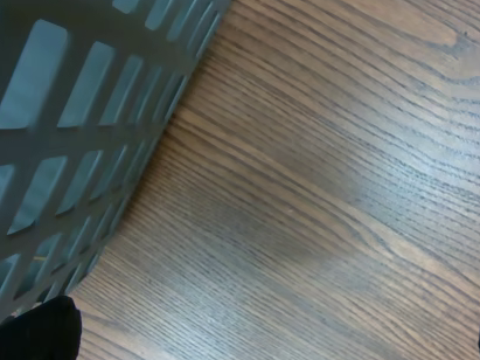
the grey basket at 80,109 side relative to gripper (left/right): left
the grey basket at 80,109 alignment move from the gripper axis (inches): left 2.4, then up 1.6
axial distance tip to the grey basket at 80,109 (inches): 1.7
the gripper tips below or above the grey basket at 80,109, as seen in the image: below
